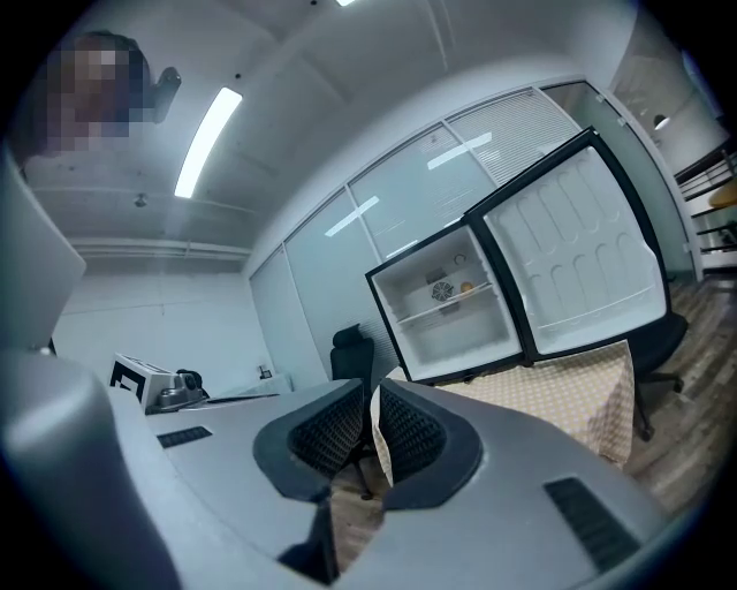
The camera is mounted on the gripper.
> What's the depth to point <372, 136>? Round it.
1.4 m.
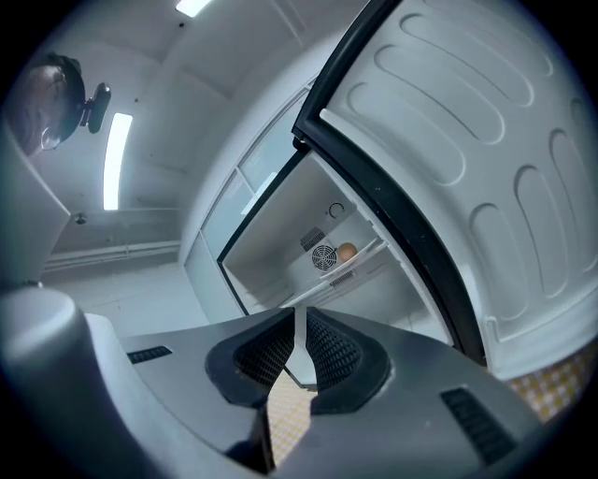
> What's the depth to point <407, 271>? Round it.
0.2 m.
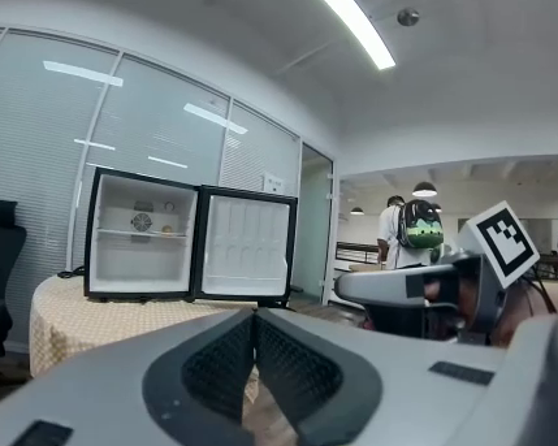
> What's the depth to point <223, 121>? Round it.
1.7 m.
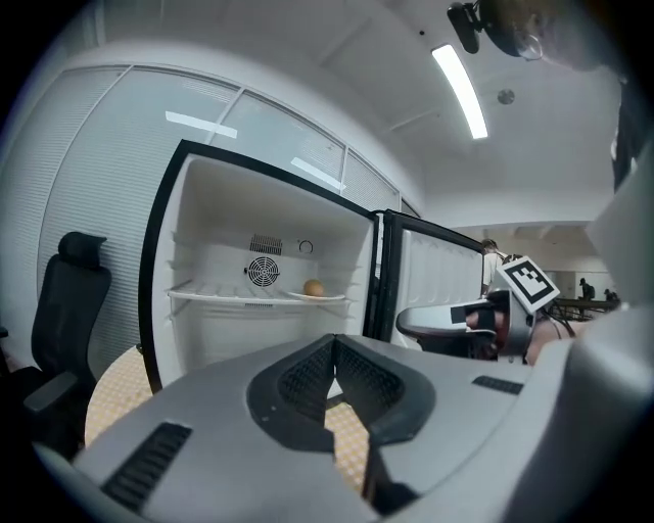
> What's the depth to point <364, 169>? Round it.
1.6 m.
